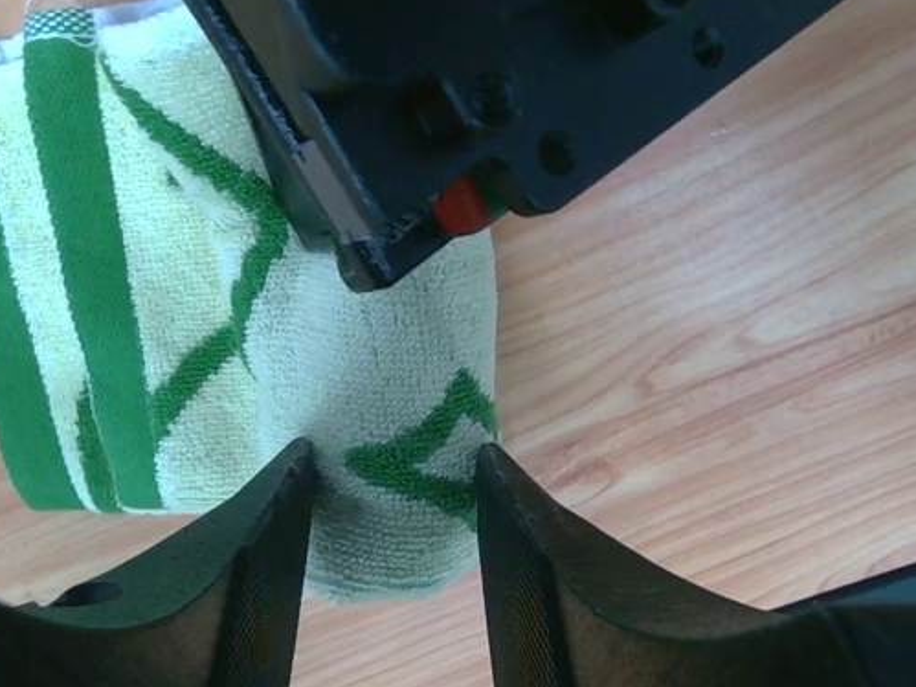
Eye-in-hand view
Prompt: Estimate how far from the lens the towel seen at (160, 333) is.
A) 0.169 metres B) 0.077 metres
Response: A) 0.169 metres

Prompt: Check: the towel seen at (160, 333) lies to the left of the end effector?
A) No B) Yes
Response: B) Yes

